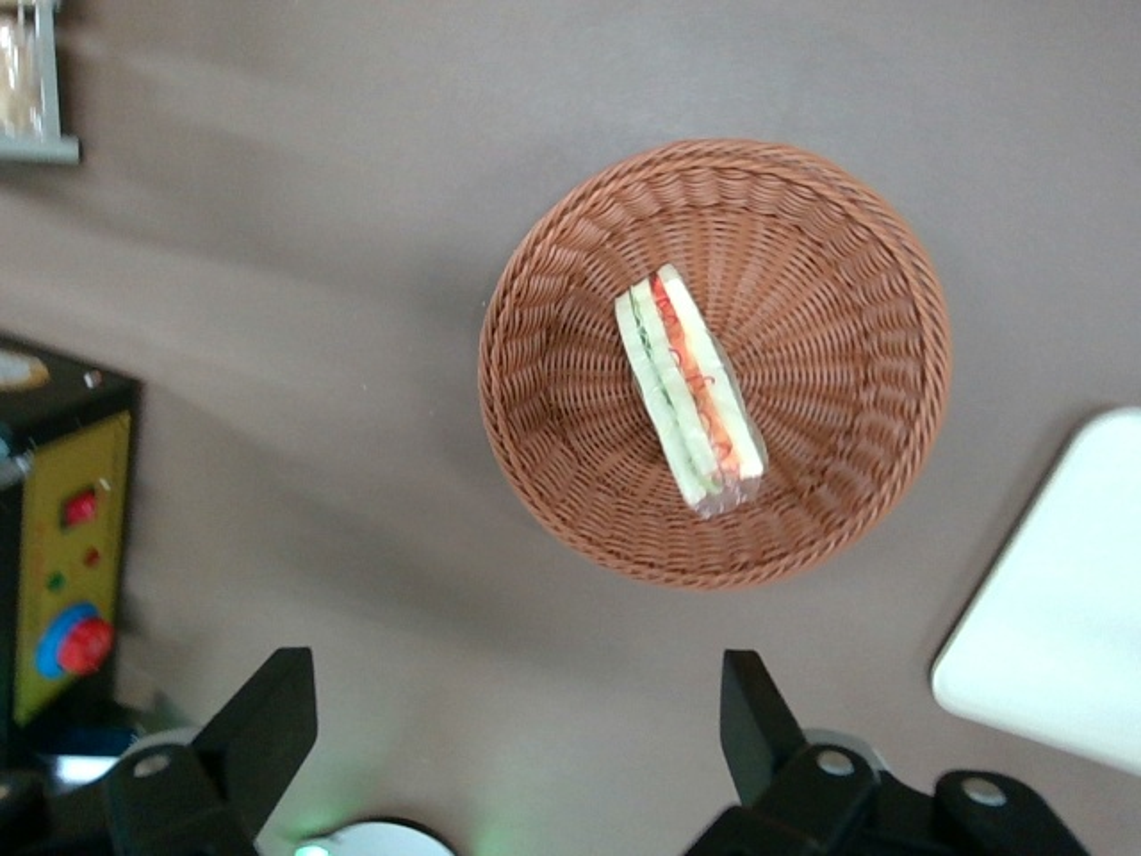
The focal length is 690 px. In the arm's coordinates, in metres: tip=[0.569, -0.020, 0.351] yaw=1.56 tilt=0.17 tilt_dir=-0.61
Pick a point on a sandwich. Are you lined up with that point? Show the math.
Sandwich: at (690, 391)
Going straight down, the gripper lands at: (601, 365)
Gap right in the image ≈ 0.056 m
Gap up in the image ≈ 0.003 m
Image right, in the arm's axes = (cos(yaw), sin(yaw)) = (cos(1.56), sin(1.56)) = (0.011, 1.000)
Image up, in the arm's axes = (-sin(yaw), cos(yaw)) = (-1.000, 0.011)
Move = gap right × image right + gap up × image up = 0.056 × (0.011, 1.000) + 0.003 × (-1.000, 0.011) = (-0.002, 0.056) m
New position = tip + move = (0.569, -0.020) + (-0.002, 0.056) = (0.567, 0.036) m
Length of the move = √((-0.002)² + 0.056²) = 0.056 m
Lined up (within 0.02 m)? 0.056 ≥ 0.02, so no
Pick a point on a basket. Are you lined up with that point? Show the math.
Basket: at (535, 468)
Going straight down, the gripper lands at: (601, 365)
Gap right in the image ≈ -0.045 m
Gap up in the image ≈ -0.066 m
Image right, in the arm's axes = (cos(yaw), sin(yaw)) = (cos(1.56), sin(1.56)) = (0.011, 1.000)
Image up, in the arm's axes = (-sin(yaw), cos(yaw)) = (-1.000, 0.011)
Move = gap right × image right + gap up × image up = -0.045 × (0.011, 1.000) + (-0.066) × (-1.000, 0.011) = (0.066, -0.046) m
New position = tip + move = (0.569, -0.020) + (0.066, -0.046) = (0.635, -0.066) m
Length of the move = √(0.066² + (-0.046)²) = 0.080 m
Lined up (within 0.02 m)? 0.080 ≥ 0.02, so no
